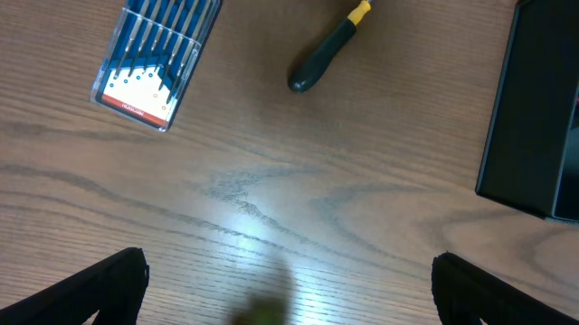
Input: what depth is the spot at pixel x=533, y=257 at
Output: Approx. 0.293 m
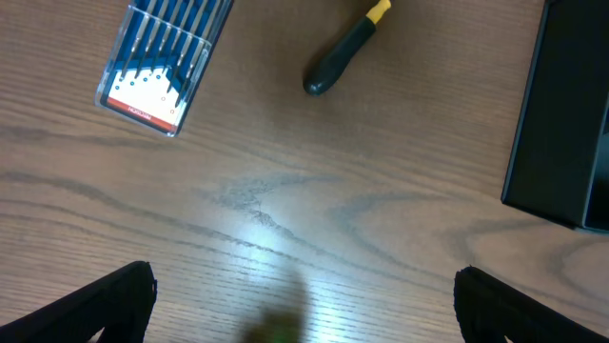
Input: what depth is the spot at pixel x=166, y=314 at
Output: Approx. 0.291 m
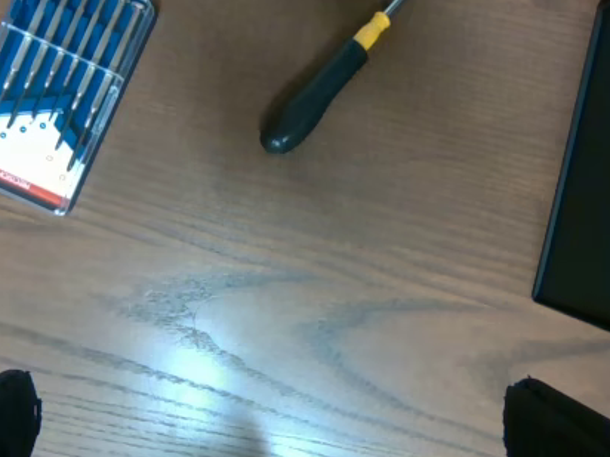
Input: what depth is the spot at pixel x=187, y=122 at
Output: Approx. 0.275 m
